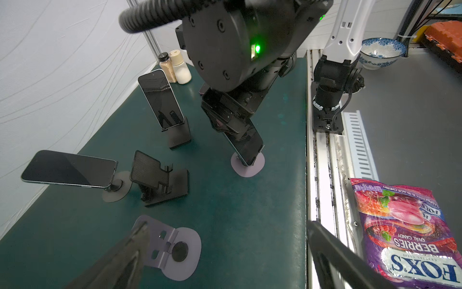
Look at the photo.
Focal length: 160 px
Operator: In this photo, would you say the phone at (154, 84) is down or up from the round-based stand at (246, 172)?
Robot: up
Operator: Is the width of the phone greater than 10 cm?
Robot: no
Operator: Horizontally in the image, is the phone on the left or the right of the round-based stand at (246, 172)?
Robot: left
